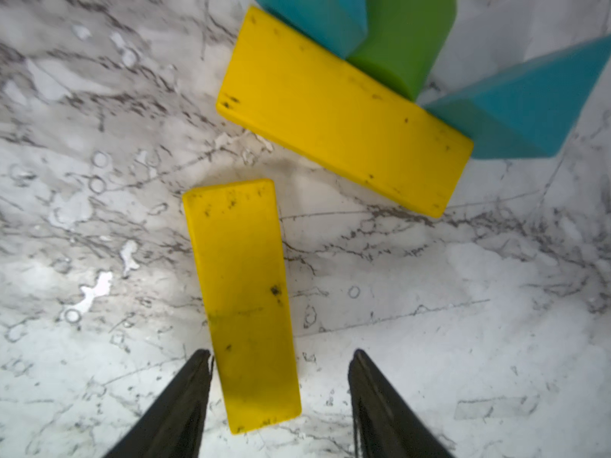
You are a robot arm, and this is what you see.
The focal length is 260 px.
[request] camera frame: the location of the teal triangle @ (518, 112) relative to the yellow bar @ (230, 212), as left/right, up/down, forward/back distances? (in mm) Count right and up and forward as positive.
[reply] [+89, +29, -4]
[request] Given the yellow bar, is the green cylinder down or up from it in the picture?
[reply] up
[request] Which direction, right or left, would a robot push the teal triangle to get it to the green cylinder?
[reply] left
